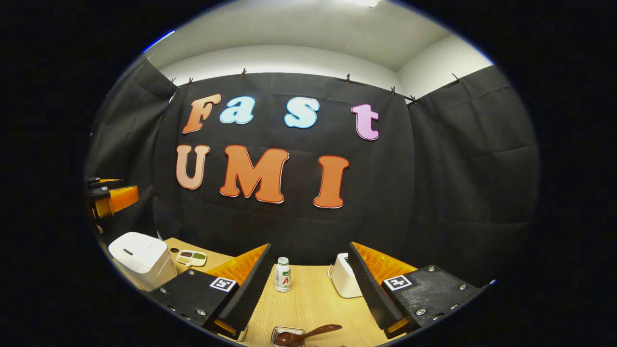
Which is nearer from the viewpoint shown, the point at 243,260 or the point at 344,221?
the point at 243,260

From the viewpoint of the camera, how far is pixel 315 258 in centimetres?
78.6

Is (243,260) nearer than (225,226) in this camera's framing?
Yes

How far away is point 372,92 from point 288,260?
1.367 m

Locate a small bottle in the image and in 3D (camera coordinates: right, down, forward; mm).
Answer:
(283, 275), at (-96, 394, 439)

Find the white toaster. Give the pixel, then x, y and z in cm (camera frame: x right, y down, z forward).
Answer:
(343, 281), at (12.0, 43.6, 43.9)

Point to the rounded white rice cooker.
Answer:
(139, 258)

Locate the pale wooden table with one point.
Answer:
[313, 303]

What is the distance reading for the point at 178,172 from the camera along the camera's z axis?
2.478 feet

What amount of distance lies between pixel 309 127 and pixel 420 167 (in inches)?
29.49

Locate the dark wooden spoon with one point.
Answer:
(309,333)

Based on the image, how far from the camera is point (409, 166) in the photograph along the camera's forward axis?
2.843 ft

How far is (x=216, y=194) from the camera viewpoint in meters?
0.777

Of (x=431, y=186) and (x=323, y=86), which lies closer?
(x=431, y=186)

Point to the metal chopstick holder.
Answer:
(275,333)

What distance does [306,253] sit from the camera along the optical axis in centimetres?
78.5

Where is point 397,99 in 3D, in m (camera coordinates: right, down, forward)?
(0.686, -0.692, 0.939)

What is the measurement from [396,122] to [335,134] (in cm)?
49.1

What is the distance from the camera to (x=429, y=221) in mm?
653

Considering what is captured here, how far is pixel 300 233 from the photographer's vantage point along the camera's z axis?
0.793 meters

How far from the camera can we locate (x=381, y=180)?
2.788 feet

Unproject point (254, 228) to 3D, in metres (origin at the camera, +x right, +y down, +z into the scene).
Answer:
(-0.308, 0.323, 0.779)

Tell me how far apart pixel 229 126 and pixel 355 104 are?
31.94 inches
